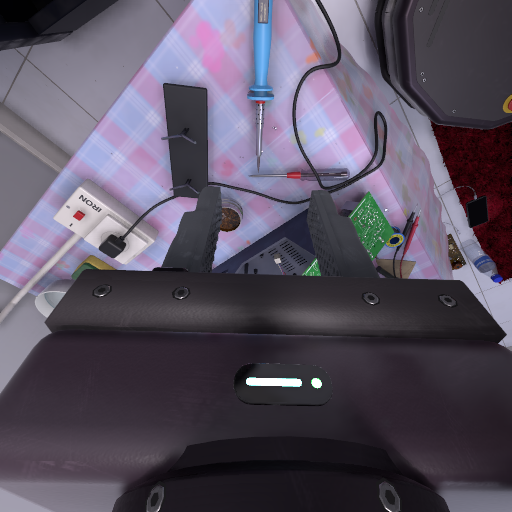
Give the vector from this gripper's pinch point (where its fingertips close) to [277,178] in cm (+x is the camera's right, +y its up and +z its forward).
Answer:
(3.1, 10.1, 30.6)

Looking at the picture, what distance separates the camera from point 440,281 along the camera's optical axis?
0.079 meters

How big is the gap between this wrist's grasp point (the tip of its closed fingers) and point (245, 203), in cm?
34.6

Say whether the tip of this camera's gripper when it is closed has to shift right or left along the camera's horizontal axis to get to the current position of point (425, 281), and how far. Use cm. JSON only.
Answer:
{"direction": "right", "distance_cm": 4.3}

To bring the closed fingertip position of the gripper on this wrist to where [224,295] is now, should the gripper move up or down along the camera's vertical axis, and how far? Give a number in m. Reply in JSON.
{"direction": "down", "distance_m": 0.041}

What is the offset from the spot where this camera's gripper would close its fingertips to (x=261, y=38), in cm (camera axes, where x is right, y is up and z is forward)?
(0.1, 22.5, 16.1)

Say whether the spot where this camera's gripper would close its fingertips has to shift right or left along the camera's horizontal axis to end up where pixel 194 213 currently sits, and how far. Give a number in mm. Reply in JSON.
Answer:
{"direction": "left", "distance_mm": 34}

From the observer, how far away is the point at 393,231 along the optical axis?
49.6 centimetres

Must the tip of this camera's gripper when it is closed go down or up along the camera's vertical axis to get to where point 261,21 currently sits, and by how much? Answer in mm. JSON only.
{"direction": "up", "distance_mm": 236}

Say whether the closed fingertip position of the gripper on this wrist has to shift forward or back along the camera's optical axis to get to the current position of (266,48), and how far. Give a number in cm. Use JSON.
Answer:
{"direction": "forward", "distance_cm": 16.8}

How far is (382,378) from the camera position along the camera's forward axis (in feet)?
0.181

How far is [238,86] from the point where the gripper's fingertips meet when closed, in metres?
0.297

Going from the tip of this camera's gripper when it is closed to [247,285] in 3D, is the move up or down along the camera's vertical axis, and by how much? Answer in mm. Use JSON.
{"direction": "down", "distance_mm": 39}

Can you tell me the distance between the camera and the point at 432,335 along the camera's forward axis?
66 mm

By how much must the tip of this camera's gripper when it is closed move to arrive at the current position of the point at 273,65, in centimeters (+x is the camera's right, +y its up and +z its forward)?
(1.8, 22.0, 19.9)

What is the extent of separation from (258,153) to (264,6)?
0.163 metres

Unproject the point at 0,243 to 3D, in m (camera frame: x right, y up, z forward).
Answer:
(-0.669, 0.033, 0.717)

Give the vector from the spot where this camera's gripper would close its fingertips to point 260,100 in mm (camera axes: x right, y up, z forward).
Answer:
(0, 173, 199)
